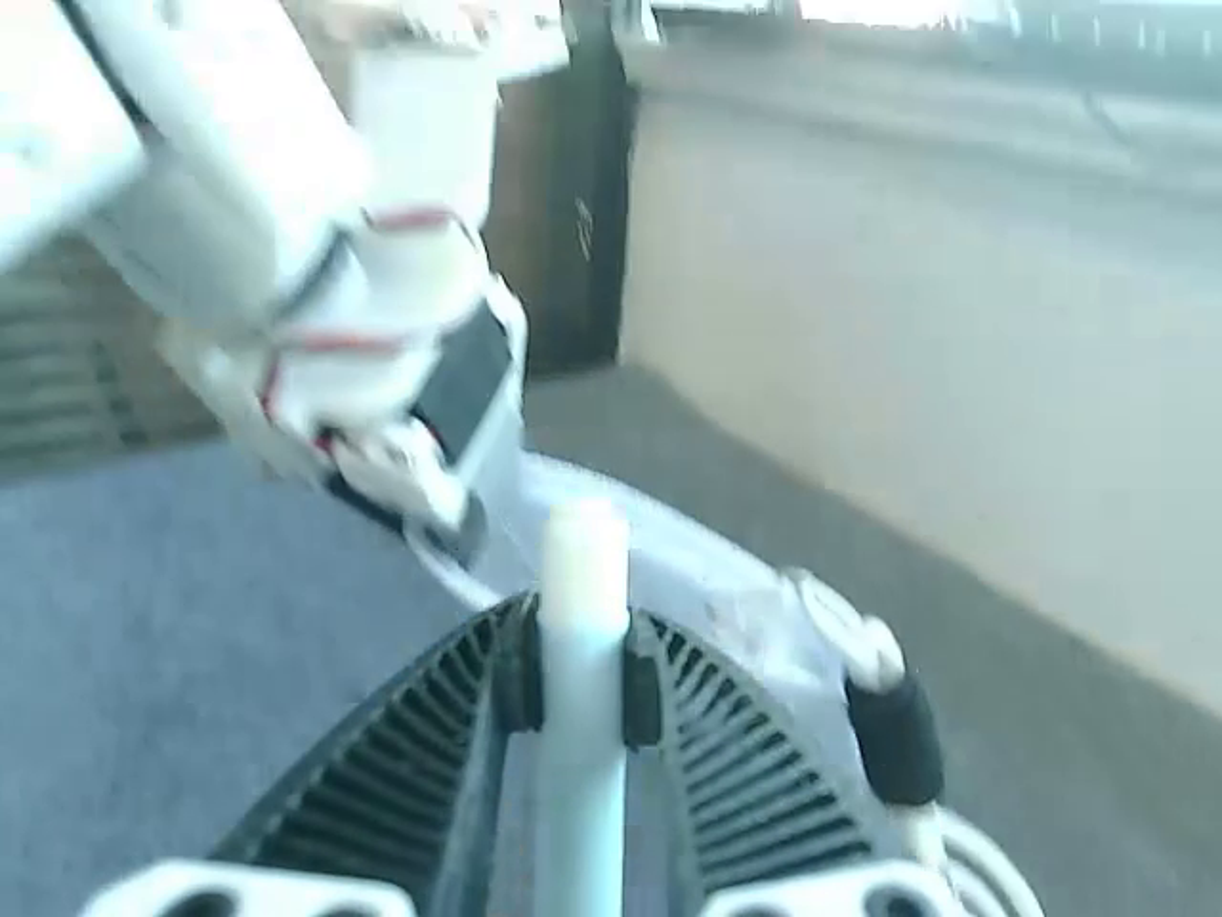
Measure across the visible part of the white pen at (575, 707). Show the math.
Real size ≈ 1.1 cm
Edges: (545, 707), (622, 708)
Apparent size = √((622 − 545)² + (708 − 707)²) = 77 px
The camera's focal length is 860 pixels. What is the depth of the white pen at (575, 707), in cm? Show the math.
Depth = focal length × real size ÷ apparent size = 860 × 1.1 ÷ 77 = 12.3 cm
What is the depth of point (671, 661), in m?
0.114
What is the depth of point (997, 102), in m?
0.439
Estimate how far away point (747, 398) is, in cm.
68.5
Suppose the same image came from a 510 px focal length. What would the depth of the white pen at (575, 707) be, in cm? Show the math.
Depth = focal length × real size ÷ apparent size = 510 × 1.1 ÷ 77 = 7.3 cm
